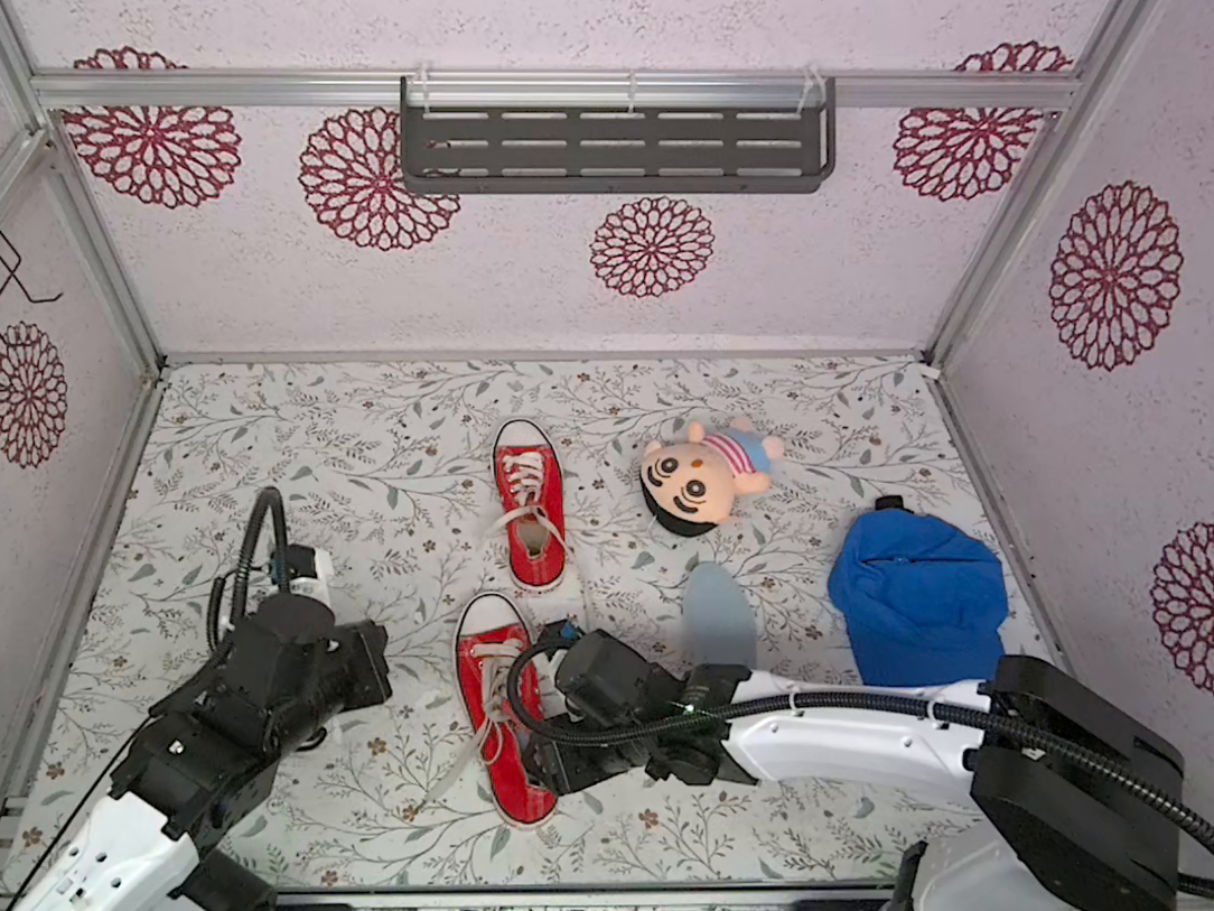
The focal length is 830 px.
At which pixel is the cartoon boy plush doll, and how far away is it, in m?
(691, 483), 0.987 m
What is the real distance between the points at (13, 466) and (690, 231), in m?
0.885
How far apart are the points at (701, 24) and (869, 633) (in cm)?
70.1
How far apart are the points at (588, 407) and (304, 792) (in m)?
0.613
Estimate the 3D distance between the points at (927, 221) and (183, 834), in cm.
110.8
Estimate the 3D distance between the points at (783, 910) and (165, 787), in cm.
59.0
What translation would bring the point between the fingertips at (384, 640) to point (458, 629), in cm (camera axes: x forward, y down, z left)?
12.9, 1.9, -6.3
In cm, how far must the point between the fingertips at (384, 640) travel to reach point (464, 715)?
14.9
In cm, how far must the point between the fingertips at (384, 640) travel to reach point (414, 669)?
15.2
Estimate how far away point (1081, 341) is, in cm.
99.5
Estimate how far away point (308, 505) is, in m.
1.068
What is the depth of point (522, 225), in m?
1.123
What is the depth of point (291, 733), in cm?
61.0
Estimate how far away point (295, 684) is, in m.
0.590
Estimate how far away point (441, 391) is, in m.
1.203
